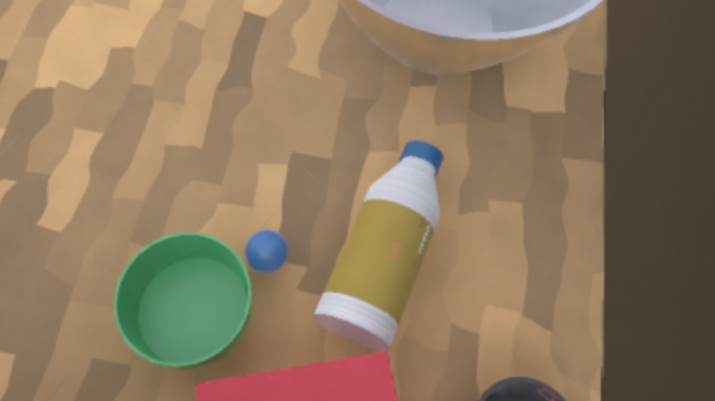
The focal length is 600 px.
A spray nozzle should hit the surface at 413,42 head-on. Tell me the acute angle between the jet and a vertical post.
71 degrees
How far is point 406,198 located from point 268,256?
102mm
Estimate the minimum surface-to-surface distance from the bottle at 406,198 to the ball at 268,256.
35mm
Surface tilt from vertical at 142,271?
6 degrees
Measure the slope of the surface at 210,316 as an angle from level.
0 degrees
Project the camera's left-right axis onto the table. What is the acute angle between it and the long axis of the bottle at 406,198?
68 degrees
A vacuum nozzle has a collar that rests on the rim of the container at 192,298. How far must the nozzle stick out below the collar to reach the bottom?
37mm
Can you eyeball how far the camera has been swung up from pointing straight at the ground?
24 degrees
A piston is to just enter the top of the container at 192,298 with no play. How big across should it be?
84mm
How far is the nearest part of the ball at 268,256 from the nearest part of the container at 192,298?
6mm
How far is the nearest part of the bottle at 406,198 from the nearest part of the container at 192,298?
41mm
